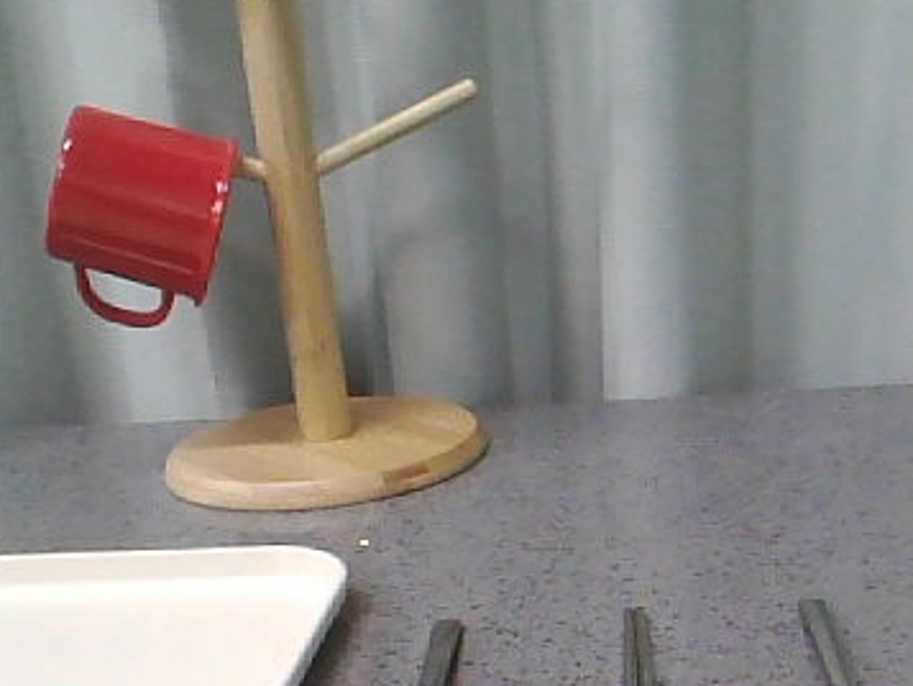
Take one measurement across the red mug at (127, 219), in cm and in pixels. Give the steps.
Actual size ≈ 6.8 cm
Edge pixels: (48, 201), (217, 241)
Size in pixels = √((217 - 48)² + (241 - 201)²) = 174 px
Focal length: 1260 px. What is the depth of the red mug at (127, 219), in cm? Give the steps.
Depth = focal length · actual size / size in pixels = 1260 · 6.8 / 174 = 49.2 cm
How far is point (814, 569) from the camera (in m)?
0.441
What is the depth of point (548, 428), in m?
0.629
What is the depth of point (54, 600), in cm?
45.6
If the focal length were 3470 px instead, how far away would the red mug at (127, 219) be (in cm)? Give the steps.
Depth = focal length · actual size / size in pixels = 3470 · 6.8 / 174 = 135.6 cm
